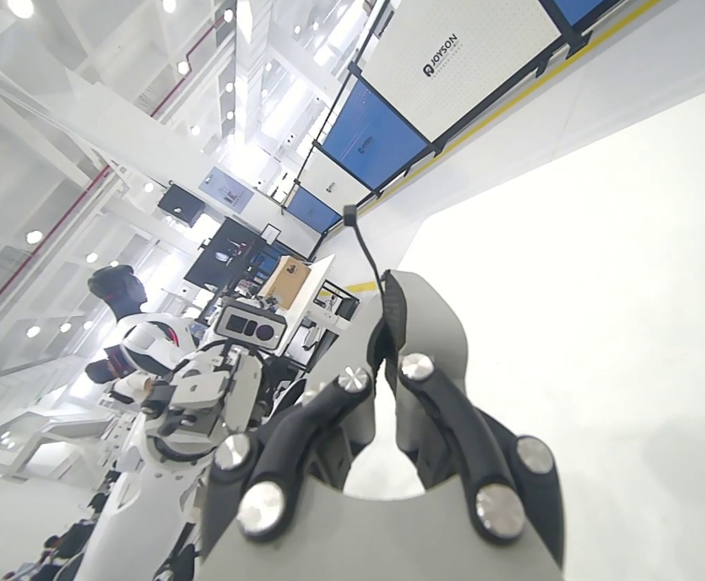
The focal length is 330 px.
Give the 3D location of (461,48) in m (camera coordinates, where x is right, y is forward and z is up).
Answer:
(0.807, 2.190, 1.752)

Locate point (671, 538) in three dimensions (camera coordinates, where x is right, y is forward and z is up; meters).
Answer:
(0.179, 0.147, -0.139)

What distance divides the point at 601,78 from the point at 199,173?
5.19m

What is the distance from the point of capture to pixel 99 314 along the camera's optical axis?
6052 millimetres

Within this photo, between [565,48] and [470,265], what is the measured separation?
2.42 metres

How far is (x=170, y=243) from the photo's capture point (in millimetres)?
5898

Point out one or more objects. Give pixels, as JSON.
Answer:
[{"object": "zip tie", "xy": [364, 244]}]

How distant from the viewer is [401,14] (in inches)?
88.16

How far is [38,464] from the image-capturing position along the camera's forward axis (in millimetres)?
5061

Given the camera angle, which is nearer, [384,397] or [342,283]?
[384,397]

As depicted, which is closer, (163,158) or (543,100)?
(543,100)

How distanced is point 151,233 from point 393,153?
4709mm

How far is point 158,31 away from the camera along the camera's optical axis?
513.4cm

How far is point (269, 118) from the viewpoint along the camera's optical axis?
220.30 inches

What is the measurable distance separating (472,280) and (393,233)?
2.38 metres

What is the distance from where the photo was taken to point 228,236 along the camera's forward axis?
469.2 cm

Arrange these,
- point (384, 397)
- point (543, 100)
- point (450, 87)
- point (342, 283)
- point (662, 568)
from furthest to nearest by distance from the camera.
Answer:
point (342, 283) → point (450, 87) → point (543, 100) → point (384, 397) → point (662, 568)

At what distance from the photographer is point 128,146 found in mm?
4862
